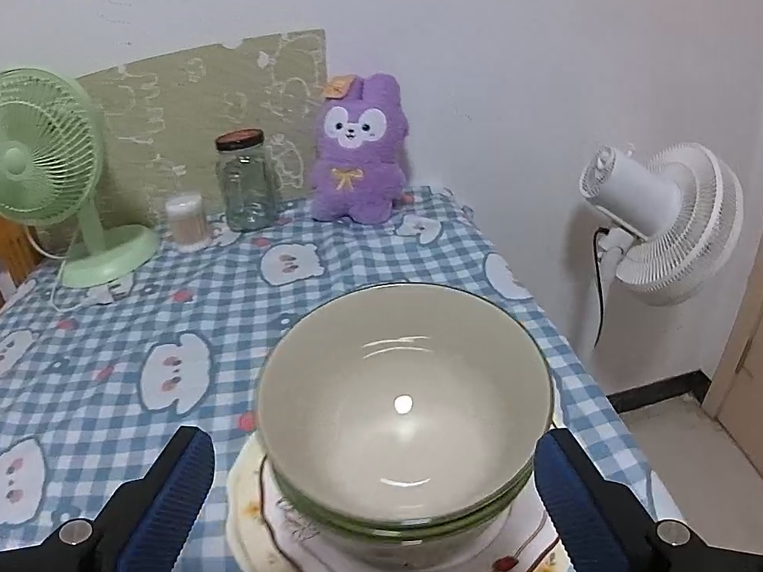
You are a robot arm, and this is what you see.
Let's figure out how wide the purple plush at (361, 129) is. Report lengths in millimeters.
My estimate is 119 mm.

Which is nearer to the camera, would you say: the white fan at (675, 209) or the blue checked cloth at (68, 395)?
I'd say the blue checked cloth.

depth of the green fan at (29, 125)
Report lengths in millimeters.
Looks like 421 mm.

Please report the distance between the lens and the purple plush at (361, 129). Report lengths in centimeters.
It's roughly 63.0 cm from the lens.

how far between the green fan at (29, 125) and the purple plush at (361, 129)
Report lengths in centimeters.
Straight line: 43.9 cm.

